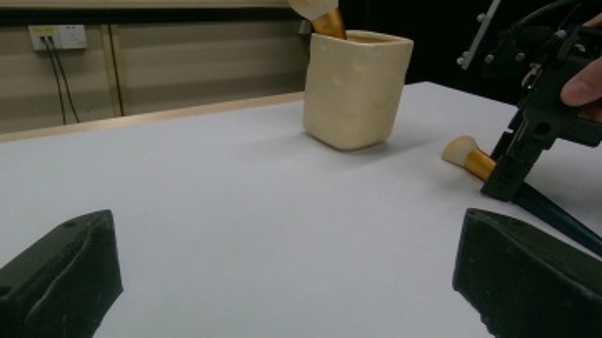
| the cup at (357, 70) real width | 97 millimeters |
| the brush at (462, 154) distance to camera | 354 millimeters |
